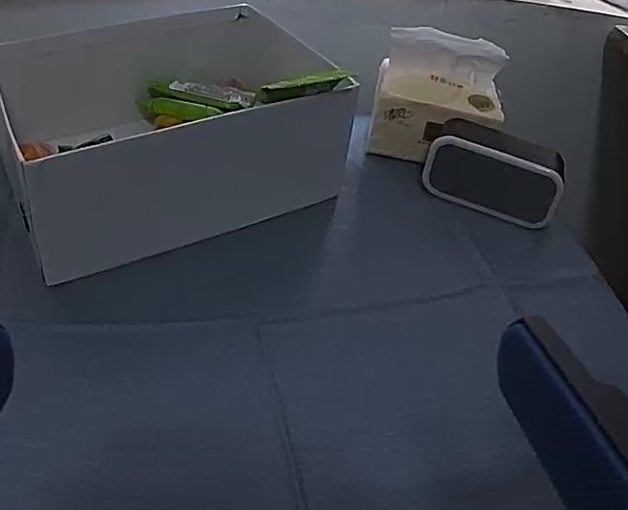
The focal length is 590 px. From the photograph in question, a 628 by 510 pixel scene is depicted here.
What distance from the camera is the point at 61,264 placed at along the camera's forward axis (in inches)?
16.59

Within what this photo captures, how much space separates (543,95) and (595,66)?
0.106 metres

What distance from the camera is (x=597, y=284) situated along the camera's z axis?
0.518 metres

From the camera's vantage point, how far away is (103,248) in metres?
0.435

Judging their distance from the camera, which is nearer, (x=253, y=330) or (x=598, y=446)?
(x=598, y=446)

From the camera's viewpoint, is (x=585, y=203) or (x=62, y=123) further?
(x=585, y=203)

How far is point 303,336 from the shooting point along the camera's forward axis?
43.8 centimetres

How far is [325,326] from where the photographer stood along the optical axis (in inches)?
17.61

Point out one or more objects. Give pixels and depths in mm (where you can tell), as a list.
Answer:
- snacks (218, 99)
- box (175, 174): 429 mm

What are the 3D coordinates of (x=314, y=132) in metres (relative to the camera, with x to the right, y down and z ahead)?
(0.001, -0.102, 0.487)

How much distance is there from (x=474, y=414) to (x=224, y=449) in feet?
0.576

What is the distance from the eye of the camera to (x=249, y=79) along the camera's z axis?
2.076ft

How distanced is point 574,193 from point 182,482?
2.999 ft

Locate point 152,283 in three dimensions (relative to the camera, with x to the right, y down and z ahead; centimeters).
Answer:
(-12.5, 2.5, 45.0)

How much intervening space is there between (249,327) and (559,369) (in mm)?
353

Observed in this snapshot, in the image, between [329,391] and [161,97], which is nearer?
[329,391]

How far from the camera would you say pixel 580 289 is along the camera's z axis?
51.0 centimetres

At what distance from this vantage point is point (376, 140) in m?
0.613
